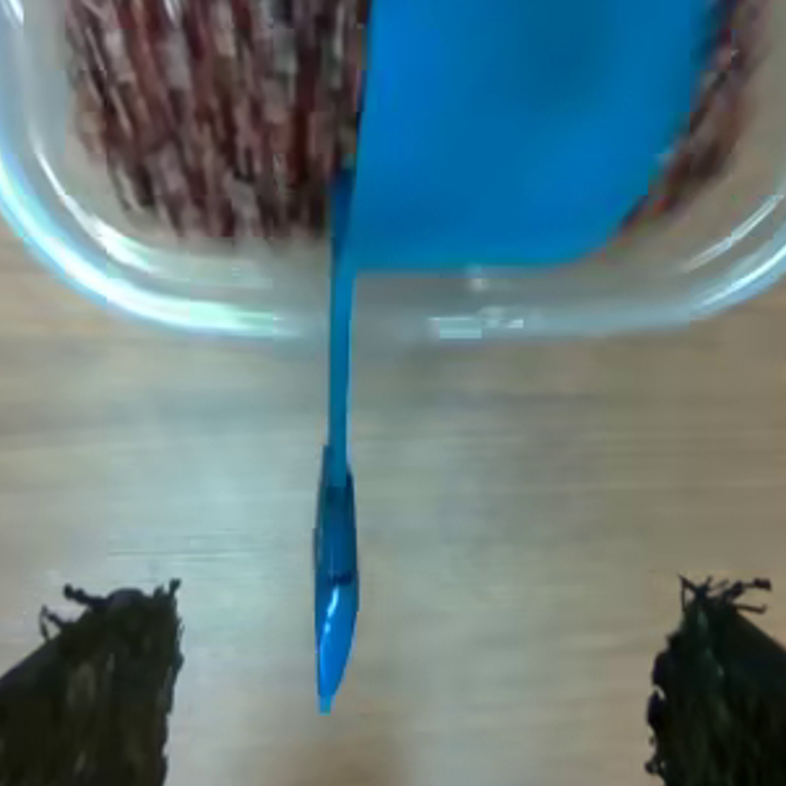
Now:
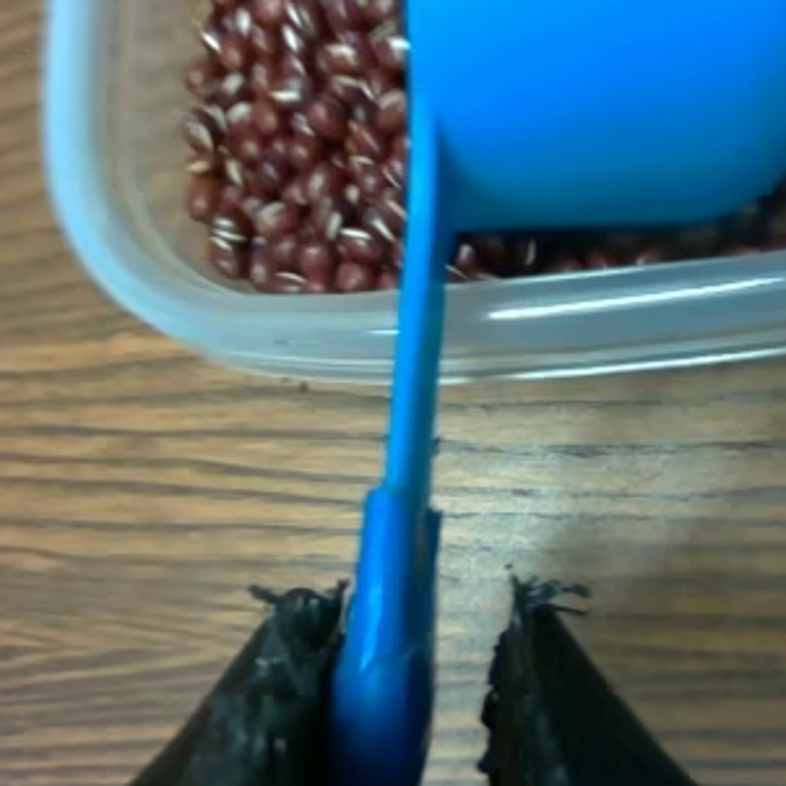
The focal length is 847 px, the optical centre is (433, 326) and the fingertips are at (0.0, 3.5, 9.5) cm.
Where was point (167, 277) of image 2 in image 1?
[92, 247]
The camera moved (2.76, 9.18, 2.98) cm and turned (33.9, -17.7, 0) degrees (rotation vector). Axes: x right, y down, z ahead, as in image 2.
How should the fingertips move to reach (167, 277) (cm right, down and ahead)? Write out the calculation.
Same point in image 1: (92, 247)
Lens distortion: small
With the camera's turn undone = (92, 247) rotated by (-33.9, 17.7, 0) degrees = (353, 777)
Parallax in y = 777 - 277 = 500 px
Pixels from centre = 777 - 326 = 451 px
Depth = (focal length * move down - pixels from centre * move ahead) / parallax = (847 * 9.18 - 451 * 2.98) / 500 = (7775.46 - 1343.98) / 500 = 6431.48 / 500 = 12.9 cm
Right of the camera = (x - centre x) * depth / focal length = (167 - 433) * 12.9 / 847 = -4.1 cm
Down from the camera = (y - centre y) * depth / focal length = (277 - 326) * 12.9 / 847 = -0.7 cm
From the fingertips = (right, down, depth) - fingertips = (-4.1, -0.7, 12.9) - (0.0, 3.5, 9.5) = (-4.1, -4.2, 3.4) cm
Would closing now pinch that exact spot? no
